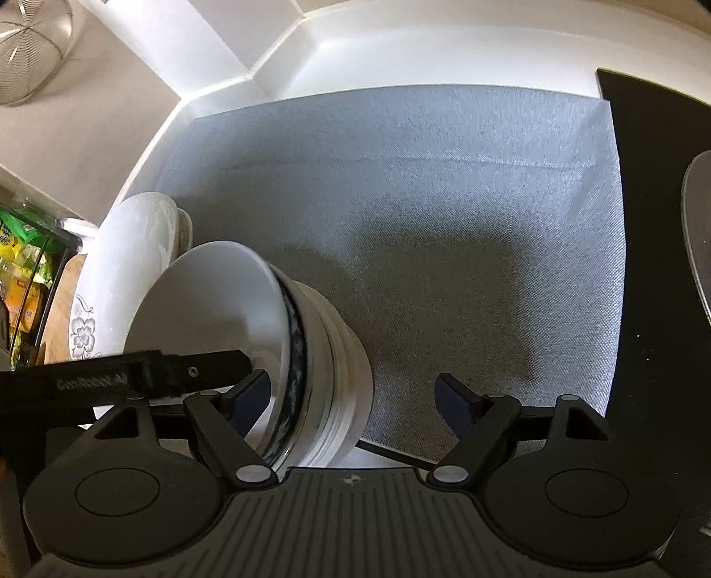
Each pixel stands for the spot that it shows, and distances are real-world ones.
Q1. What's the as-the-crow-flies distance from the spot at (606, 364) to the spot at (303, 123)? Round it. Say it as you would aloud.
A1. twelve inches

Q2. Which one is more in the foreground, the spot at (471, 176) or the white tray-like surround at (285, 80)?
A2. the spot at (471, 176)

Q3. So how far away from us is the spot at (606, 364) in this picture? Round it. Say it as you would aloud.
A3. five inches

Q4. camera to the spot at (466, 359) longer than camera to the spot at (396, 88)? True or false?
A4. false

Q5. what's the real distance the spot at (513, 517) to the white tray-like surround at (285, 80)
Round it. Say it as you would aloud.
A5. eighteen inches

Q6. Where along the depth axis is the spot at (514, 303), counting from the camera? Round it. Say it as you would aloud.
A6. seven inches

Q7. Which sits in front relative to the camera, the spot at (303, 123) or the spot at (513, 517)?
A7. the spot at (513, 517)

